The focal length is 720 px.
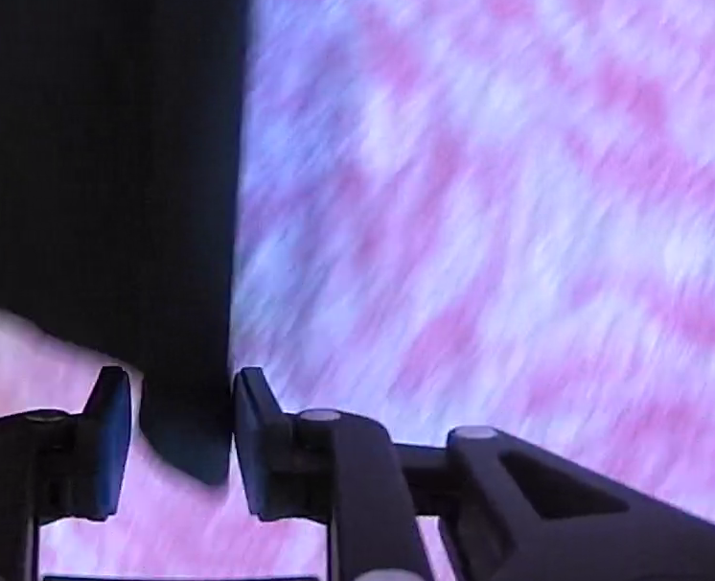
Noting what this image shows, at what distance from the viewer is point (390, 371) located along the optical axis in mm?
169

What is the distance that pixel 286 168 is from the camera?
0.565 ft

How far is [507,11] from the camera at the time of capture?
14.4 cm

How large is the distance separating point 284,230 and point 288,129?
0.081 feet

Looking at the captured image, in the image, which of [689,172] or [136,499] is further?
[136,499]

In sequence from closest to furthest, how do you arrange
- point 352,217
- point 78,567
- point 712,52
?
point 712,52
point 352,217
point 78,567

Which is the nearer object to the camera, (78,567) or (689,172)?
(689,172)

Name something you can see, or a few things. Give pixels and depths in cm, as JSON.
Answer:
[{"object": "pink-and-white fuzzy blanket", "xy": [483, 33], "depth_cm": 14.8}]

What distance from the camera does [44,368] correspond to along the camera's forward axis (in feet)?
0.719

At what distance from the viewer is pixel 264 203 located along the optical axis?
6.90 inches

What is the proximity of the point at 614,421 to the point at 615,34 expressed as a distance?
8.0cm

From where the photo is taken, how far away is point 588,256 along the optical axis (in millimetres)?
145

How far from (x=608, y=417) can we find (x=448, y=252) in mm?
52

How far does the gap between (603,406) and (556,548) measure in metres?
0.083

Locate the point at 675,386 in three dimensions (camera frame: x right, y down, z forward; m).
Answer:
(0.068, 0.021, 0.140)

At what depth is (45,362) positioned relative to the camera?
0.717 ft

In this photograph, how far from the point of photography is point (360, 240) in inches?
6.59

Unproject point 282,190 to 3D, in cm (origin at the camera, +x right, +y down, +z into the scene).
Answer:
(-1.8, -2.5, 17.3)
